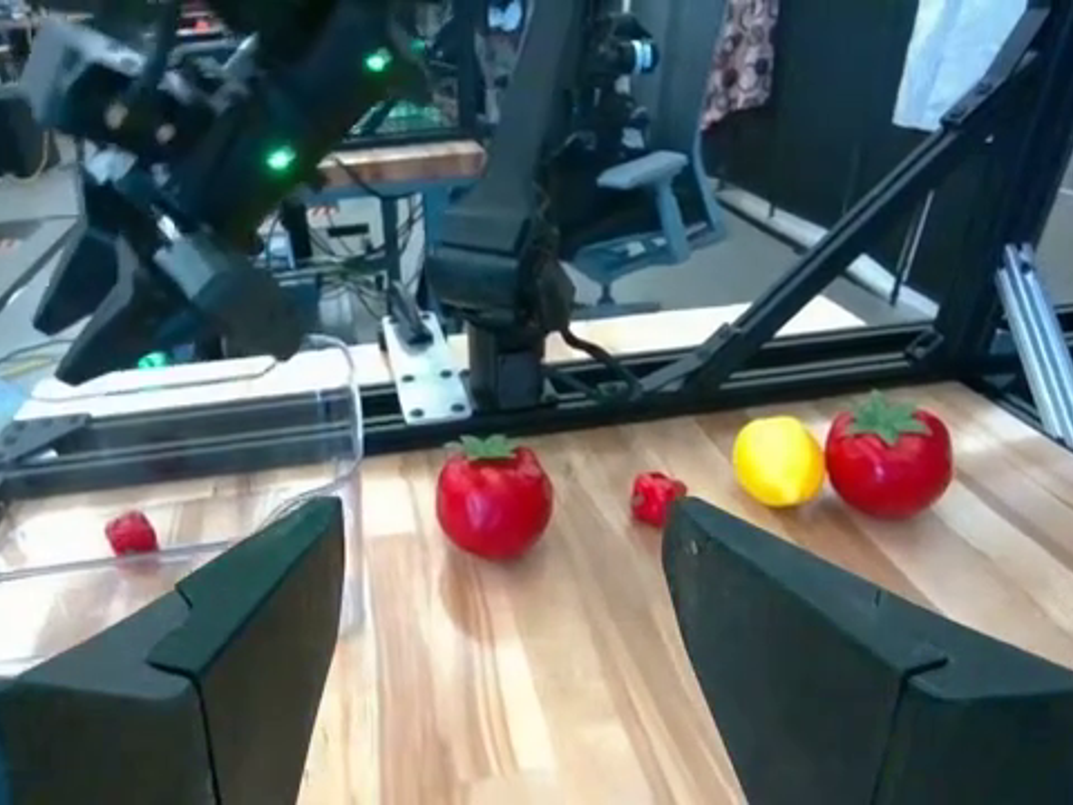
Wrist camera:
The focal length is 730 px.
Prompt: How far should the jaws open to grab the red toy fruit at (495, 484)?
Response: 6.3 centimeters

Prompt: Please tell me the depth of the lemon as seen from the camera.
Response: 42.9 centimeters

